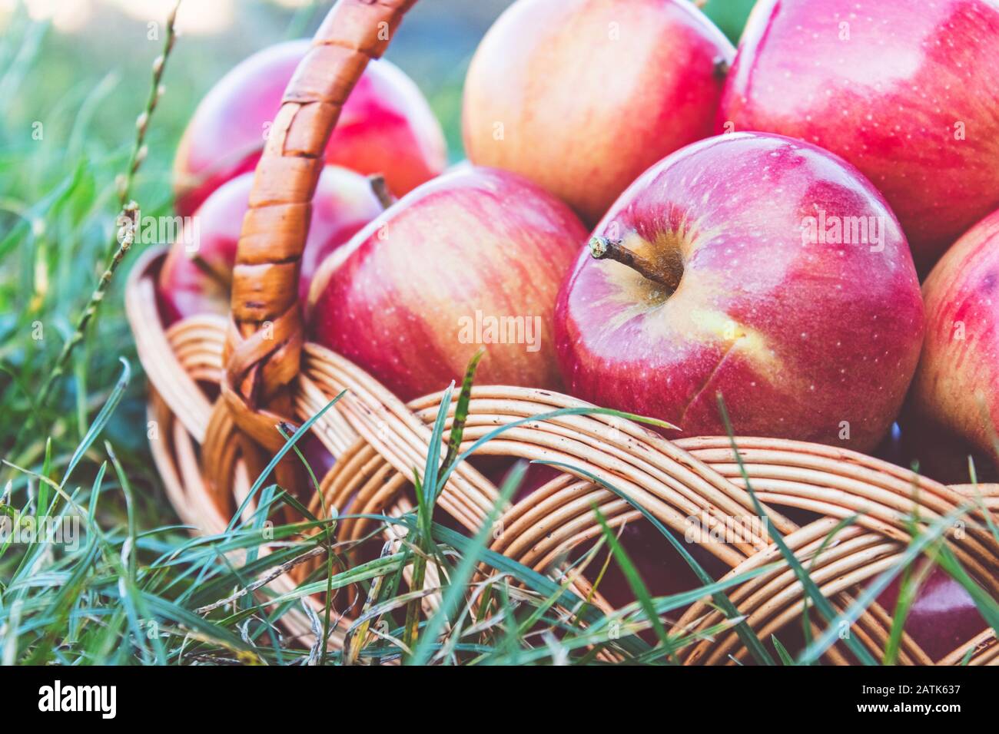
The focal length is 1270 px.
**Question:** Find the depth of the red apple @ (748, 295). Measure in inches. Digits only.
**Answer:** 10.1

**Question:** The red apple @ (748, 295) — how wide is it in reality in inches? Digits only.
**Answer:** 2.9

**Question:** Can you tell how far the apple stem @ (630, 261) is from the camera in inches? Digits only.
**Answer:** 10.7

